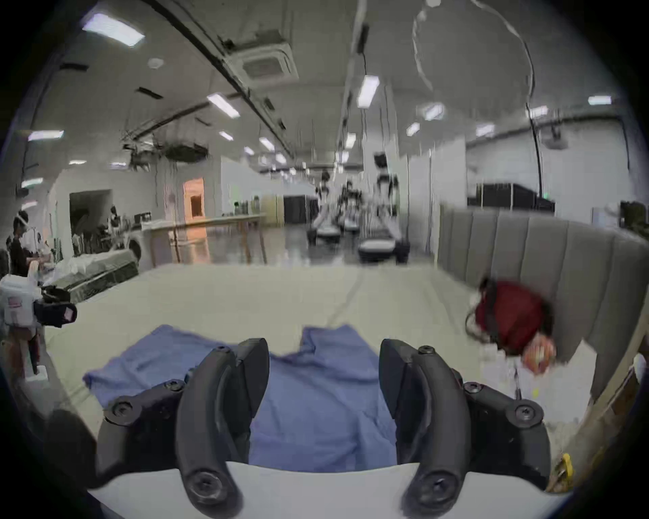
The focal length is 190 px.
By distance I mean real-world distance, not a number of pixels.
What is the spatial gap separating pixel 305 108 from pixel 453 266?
26.721 feet

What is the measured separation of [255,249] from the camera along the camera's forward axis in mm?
4345

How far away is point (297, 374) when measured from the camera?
35.0 cm

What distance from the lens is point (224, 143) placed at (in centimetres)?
676.7

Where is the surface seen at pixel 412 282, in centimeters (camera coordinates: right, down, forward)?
(40.6, 10.5, 82.3)

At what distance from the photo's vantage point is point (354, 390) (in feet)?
1.006

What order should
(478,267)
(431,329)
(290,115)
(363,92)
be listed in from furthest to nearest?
(290,115) > (363,92) > (478,267) > (431,329)

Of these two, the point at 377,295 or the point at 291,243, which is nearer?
the point at 377,295

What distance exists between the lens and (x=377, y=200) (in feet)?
7.570

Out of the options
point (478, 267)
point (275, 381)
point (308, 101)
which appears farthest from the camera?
point (308, 101)

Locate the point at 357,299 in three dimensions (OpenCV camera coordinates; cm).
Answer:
(12.1, 14.8, 70.0)

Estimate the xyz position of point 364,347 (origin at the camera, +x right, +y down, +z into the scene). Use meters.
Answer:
(0.096, 0.209, 0.423)

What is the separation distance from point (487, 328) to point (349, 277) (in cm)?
64.1

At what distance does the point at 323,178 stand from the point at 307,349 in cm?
388.7

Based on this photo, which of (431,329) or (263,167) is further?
(263,167)

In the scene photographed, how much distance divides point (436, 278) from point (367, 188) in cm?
540.9

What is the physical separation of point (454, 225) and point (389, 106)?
635.5 centimetres

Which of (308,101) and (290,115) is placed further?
(290,115)

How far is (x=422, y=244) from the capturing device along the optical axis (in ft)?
11.025

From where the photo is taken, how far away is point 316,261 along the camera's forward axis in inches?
118.97

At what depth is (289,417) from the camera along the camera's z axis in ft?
0.825

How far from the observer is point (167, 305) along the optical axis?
0.606 m

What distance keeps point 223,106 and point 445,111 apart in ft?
25.903
